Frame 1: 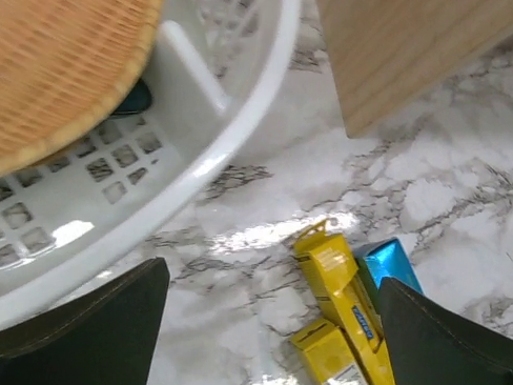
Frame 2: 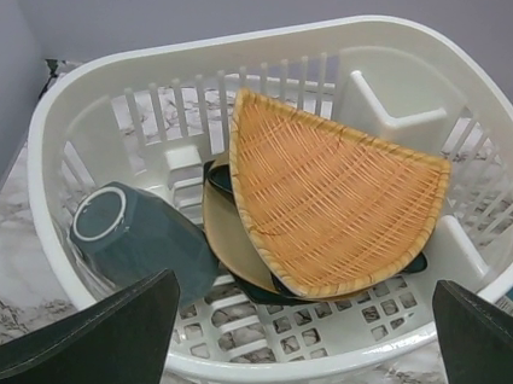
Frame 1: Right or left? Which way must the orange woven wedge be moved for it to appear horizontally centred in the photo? right
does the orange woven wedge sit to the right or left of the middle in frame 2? right
